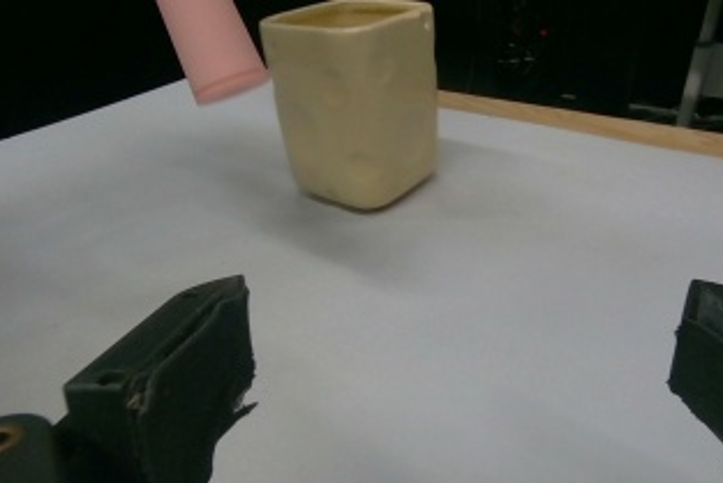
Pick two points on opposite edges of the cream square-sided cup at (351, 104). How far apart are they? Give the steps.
Physical size ≈ 9.7 cm
Opposite edges: (279, 108), (436, 101)
Size in the image = √((436 - 279)² + (108 - 101)²) = 157 px
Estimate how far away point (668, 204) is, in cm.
30.9
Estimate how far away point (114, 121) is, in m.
0.510
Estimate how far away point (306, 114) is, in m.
0.296
